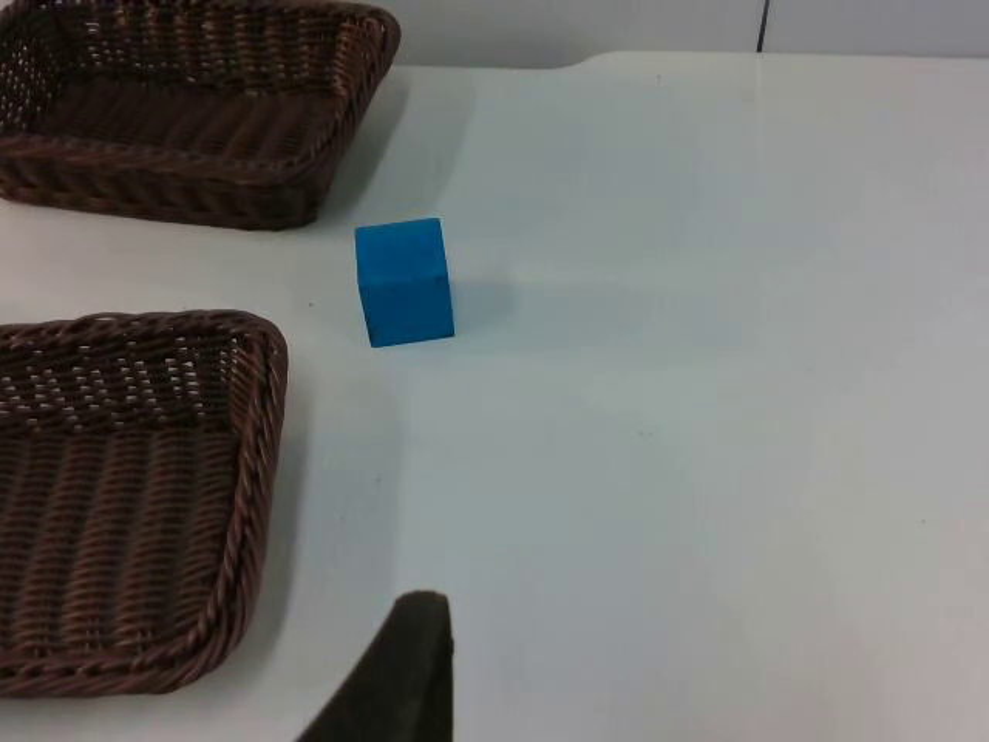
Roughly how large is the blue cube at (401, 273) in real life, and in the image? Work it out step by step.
Real size ≈ 6.6 cm
Endpoints: (395, 224), (411, 340)
Size in the image = √((411 − 395)² + (340 − 224)²) = 117 px
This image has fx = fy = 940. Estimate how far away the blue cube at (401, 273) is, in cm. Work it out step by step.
Depth = focal length × real size ÷ size in the image = 940 × 6.6 ÷ 117 = 53.0 cm
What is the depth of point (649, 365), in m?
0.517
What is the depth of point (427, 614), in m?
0.105
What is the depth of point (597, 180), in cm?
62.7
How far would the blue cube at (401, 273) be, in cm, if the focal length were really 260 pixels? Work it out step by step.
Depth = focal length × real size ÷ size in the image = 260 × 6.6 ÷ 117 = 14.7 cm
